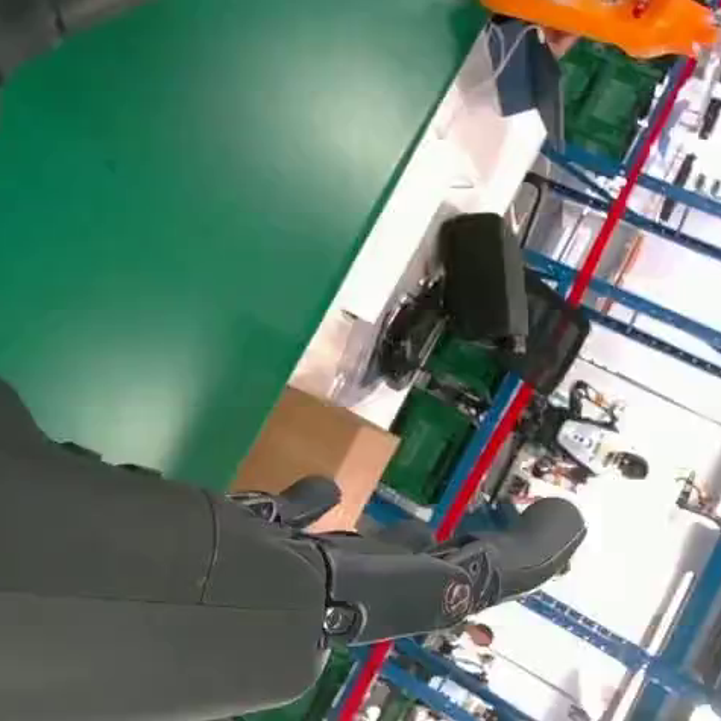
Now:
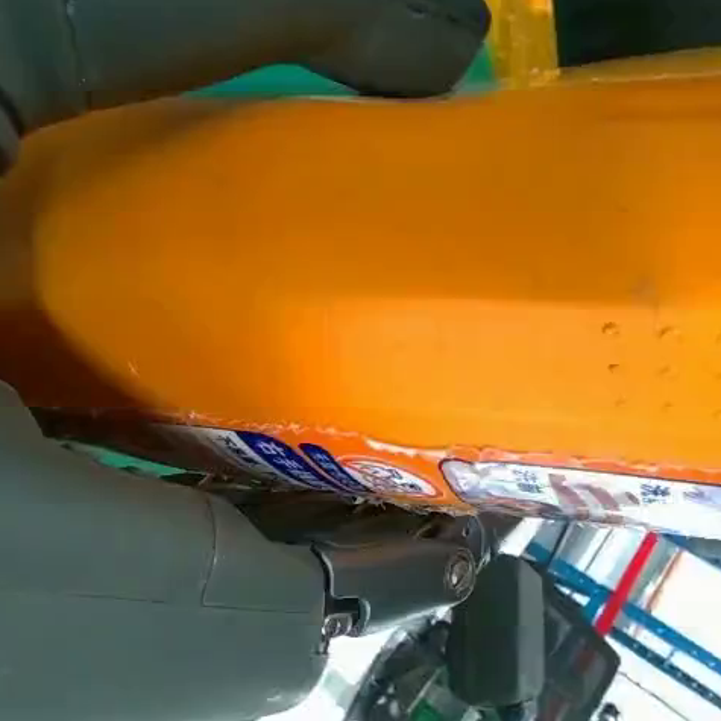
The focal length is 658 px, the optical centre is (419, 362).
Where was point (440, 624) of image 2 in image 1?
[435, 286]
